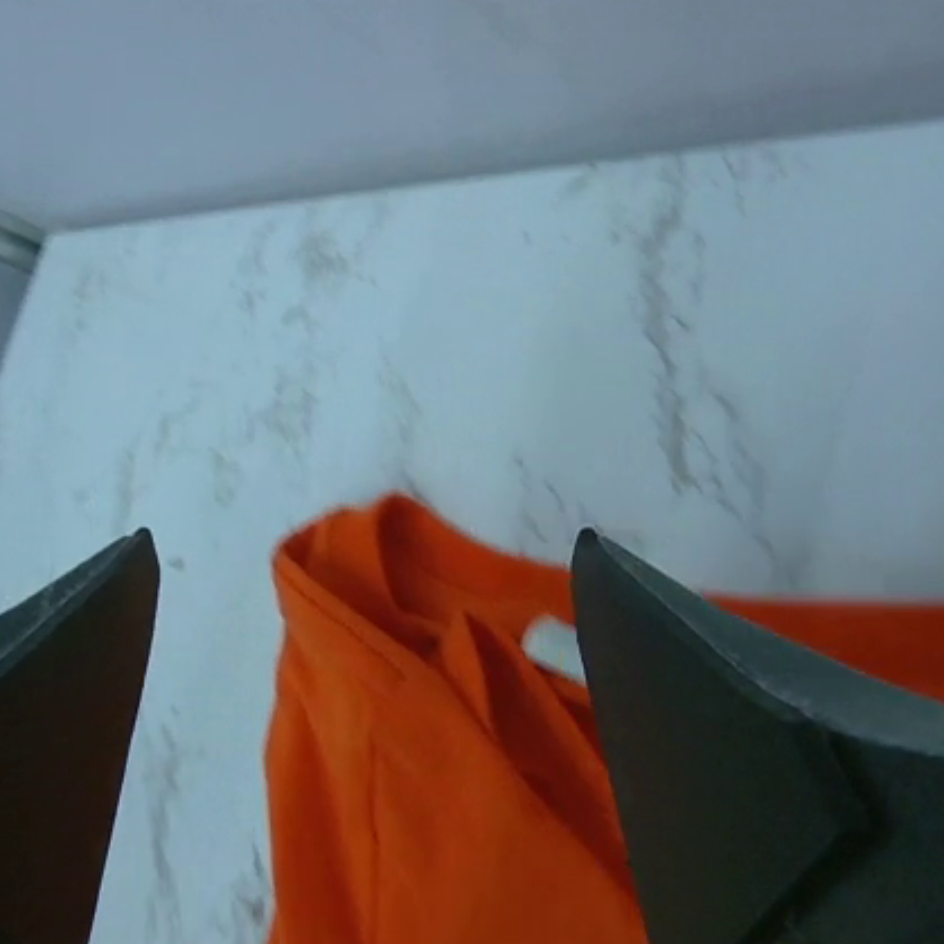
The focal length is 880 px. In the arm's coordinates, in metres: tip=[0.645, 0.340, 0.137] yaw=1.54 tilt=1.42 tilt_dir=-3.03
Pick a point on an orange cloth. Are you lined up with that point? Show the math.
Orange cloth: pixel (447, 823)
Spot straight below the gripper: (655, 673)
Gap right in the picture ≈ -0.053 m
Gap up in the picture ≈ -0.033 m
Picture right, in the arm's axes = (cos(yaw), sin(yaw)) = (cos(1.54), sin(1.54)) = (0.031, 1.000)
Picture up, in the arm's axes = (-sin(yaw), cos(yaw)) = (-1.000, 0.031)
Move = gap right · picture right + gap up · picture up = -0.053 · (0.031, 1.000) + (-0.033) · (-1.000, 0.031) = (0.031, -0.054) m
New position = tip + move = (0.645, 0.340) + (0.031, -0.054) = (0.676, 0.286) m
Distance to move = √(0.031² + (-0.054)²) = 0.062 m
Lined up (within 0.02 m)? 0.062 ≥ 0.02, so no
